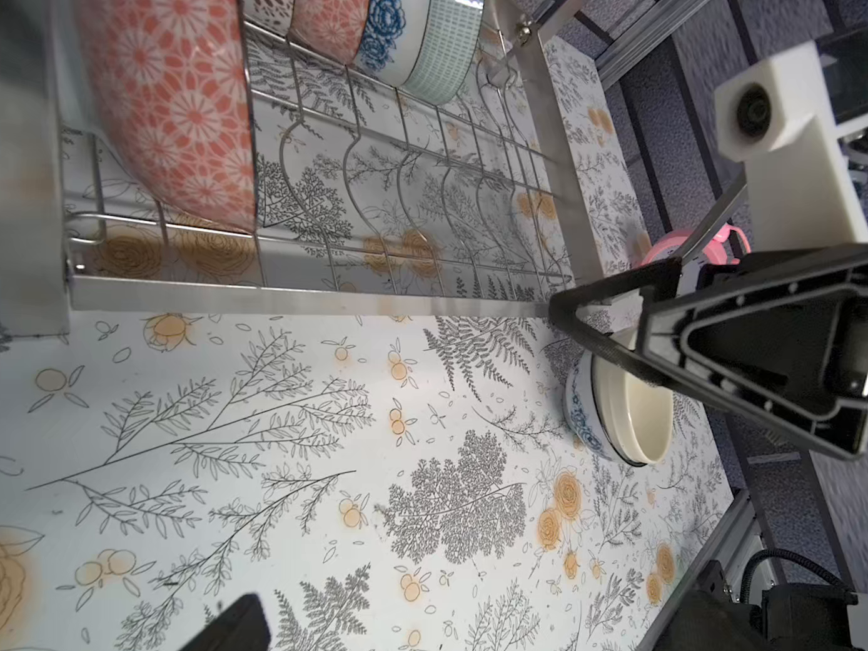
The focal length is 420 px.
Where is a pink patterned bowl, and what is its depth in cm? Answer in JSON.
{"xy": [163, 52], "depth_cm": 12.4}
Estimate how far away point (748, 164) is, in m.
0.185
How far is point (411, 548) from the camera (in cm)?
27.0
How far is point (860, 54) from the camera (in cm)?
15.3
